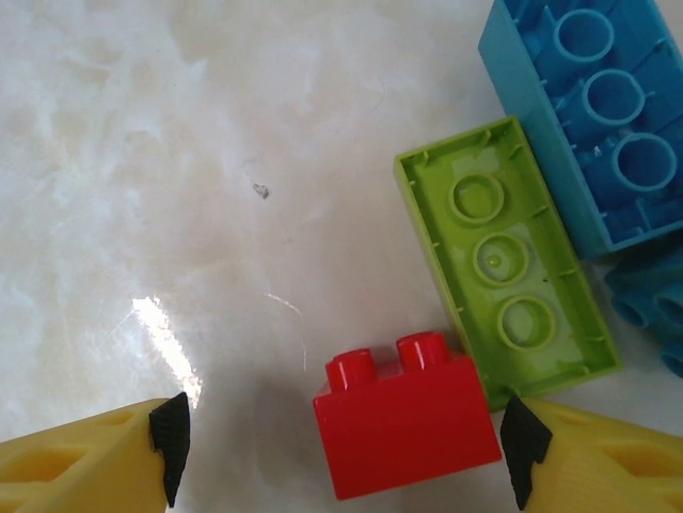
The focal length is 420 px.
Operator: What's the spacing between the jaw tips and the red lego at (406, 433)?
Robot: 1.9 cm
